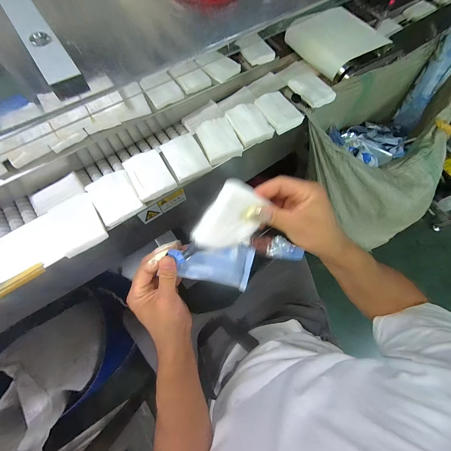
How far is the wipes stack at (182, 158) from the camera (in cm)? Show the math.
Edges: (175, 138), (197, 177)
Real span ≈ 9.2 cm
Span in pixels = √((197 - 175)² + (177 - 138)²) = 45 px
Focal length ≈ 210 px
Distance from the camera = focal length × real span / span in pixels = 210 × 9.2 / 45 = 42.9 cm
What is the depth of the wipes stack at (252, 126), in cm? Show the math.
Edges: (239, 104), (261, 142)
Real span ≈ 9.7 cm
Span in pixels = √((261 - 239)² + (142 - 104)²) = 44 px
Distance from the camera = focal length × real span / span in pixels = 210 × 9.7 / 44 = 46.3 cm
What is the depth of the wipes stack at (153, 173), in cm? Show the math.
Edges: (138, 154), (161, 196)
Real span ≈ 9.5 cm
Span in pixels = √((161 - 138)² + (196 - 154)²) = 48 px
Distance from the camera = focal length × real span / span in pixels = 210 × 9.5 / 48 = 41.6 cm
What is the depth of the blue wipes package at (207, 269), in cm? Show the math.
Edges: (167, 250), (251, 270)
Real span ≈ 13.1 cm
Span in pixels = √((251 - 167)² + (270 - 250)²) = 86 px
Distance from the camera = focal length × real span / span in pixels = 210 × 13.1 / 86 = 32.0 cm
